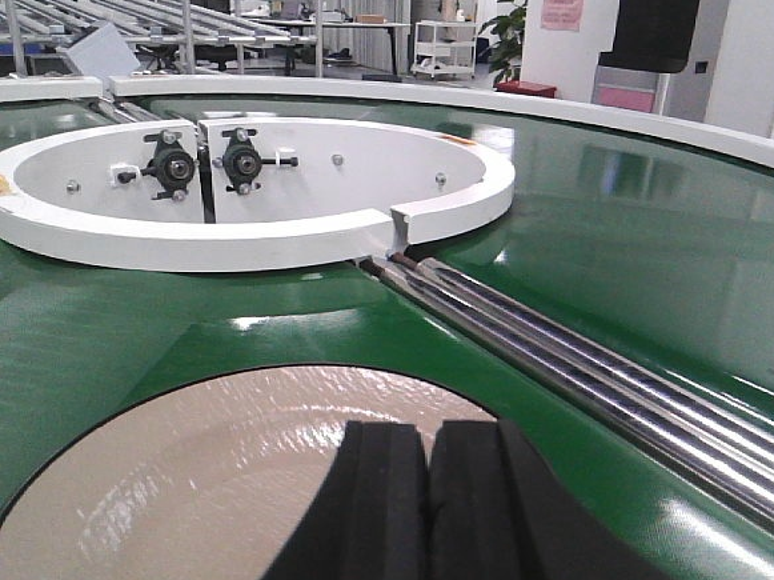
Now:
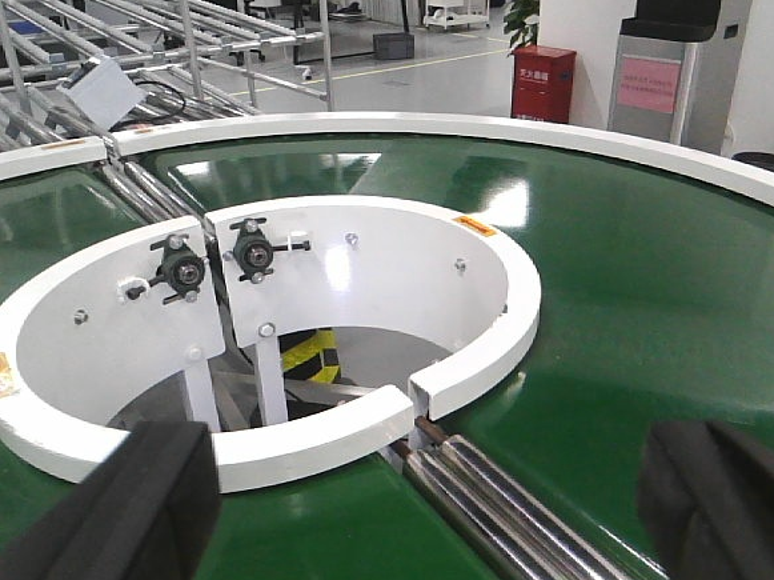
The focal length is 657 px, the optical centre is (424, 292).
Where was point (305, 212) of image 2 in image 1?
[294, 129]
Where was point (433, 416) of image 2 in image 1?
[411, 243]
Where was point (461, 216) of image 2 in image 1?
[443, 135]
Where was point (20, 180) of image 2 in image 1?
[18, 105]
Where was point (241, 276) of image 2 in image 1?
[228, 187]
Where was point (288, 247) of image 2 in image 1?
[276, 161]
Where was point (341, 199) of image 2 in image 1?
[329, 121]
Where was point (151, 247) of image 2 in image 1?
[144, 138]
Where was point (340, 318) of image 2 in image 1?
hidden
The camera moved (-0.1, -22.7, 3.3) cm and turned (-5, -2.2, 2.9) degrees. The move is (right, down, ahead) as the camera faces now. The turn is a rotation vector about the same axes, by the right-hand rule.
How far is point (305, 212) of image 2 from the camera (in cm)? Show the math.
Match in image 1: (294, 129)
Lens distortion: small
Corrected for the turn = (294, 129) rotated by (5, 2.2, -2.9) degrees = (307, 74)
Shift in y = 74 − 212 = -138 px
Pixels from centre = 74 − 292 = -218 px
Depth = (focal length × move down − pixels from centre × move ahead) ÷ shift = (657 × (-22.7) − (-218) × 3.3) ÷ (-138) = (-14913.9 − (-719.4)) ÷ (-138) = -14194.5 ÷ (-138) = 102.9 cm
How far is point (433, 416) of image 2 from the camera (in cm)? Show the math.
Match in image 1: (411, 243)
Lens distortion: small
Corrected for the turn = (411, 243) rotated by (5, 2.2, -2.9) degrees = (432, 185)
Shift in y = 185 − 416 = -231 px
Pixels from centre = 185 − 292 = -107 px
Depth = (focal length × move down − pixels from centre × move ahead) ÷ shift = (657 × (-22.7) − (-107) × 3.3) ÷ (-231) = (-14913.9 − (-353.1)) ÷ (-231) = -14560.8 ÷ (-231) = 63.0 cm
